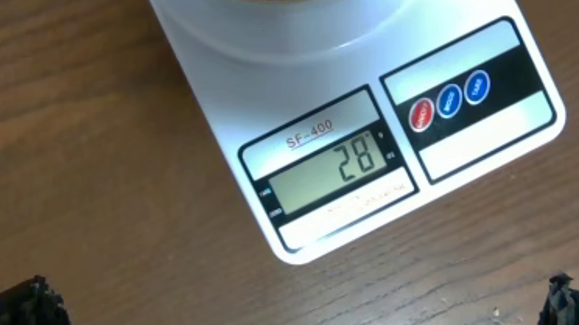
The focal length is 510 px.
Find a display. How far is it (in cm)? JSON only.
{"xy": [350, 160], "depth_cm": 23.2}
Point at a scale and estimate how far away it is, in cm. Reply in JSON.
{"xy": [374, 98], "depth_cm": 23.2}
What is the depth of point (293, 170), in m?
0.23
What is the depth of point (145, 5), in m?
0.26
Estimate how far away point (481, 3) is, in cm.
23.2
